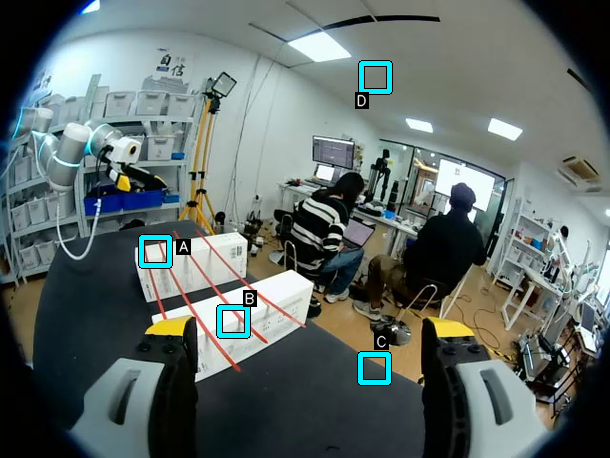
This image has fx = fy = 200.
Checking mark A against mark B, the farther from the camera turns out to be mark A.
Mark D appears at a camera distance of 2.26 meters.
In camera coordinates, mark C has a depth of 0.31 meters.
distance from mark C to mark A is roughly 0.50 meters
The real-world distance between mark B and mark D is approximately 3.39 meters.
